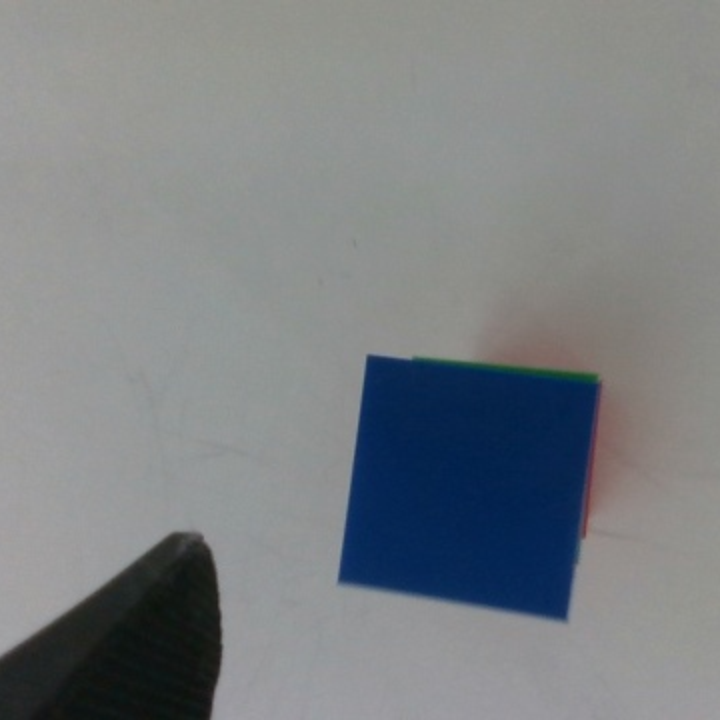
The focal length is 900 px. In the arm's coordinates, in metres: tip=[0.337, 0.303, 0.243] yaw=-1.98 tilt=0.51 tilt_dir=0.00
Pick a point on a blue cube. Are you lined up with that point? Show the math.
Blue cube: at (465, 483)
Spot straight below the gripper: (550, 546)
Offset right in the image ≈ -0.019 m
Offset up in the image ≈ 0.013 m
Image right, in the arm's axes = (cos(yaw), sin(yaw)) = (cos(-1.98), sin(-1.98)) = (-0.398, -0.917)
Image up, in the arm's axes = (-sin(yaw), cos(yaw)) = (0.917, -0.398)
Move = offset right * image right + offset up * image up = -0.019 * (-0.398, -0.917) + 0.013 * (0.917, -0.398) = (0.019, 0.012) m
New position = tip + move = (0.337, 0.303) + (0.019, 0.012) = (0.356, 0.315) m
Distance to move = sqrt(0.019^2 + 0.012^2) = 0.022 m
Lined up (within 0.02 m)? 0.022 >= 0.02, so no
